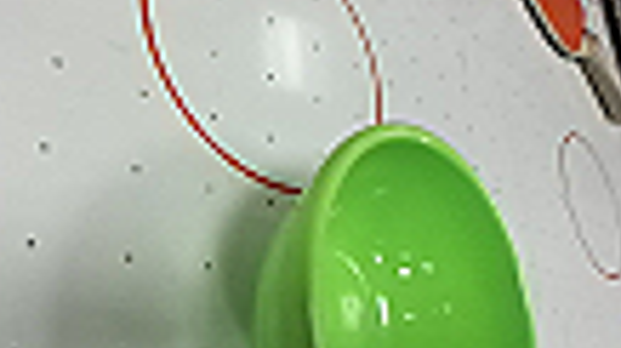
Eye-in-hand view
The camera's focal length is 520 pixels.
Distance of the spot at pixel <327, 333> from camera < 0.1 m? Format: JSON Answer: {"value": false}
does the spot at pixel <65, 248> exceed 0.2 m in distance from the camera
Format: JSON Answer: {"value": false}
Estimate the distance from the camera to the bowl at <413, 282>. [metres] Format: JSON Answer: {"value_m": 0.202}
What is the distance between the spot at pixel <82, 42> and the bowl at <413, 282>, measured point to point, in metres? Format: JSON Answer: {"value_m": 0.144}
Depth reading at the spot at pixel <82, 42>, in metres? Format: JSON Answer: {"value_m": 0.158}
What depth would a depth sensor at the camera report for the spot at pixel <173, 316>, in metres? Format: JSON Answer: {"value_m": 0.151}
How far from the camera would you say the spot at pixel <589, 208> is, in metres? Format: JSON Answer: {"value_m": 0.437}
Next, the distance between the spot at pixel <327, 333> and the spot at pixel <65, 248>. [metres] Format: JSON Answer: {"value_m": 0.098}
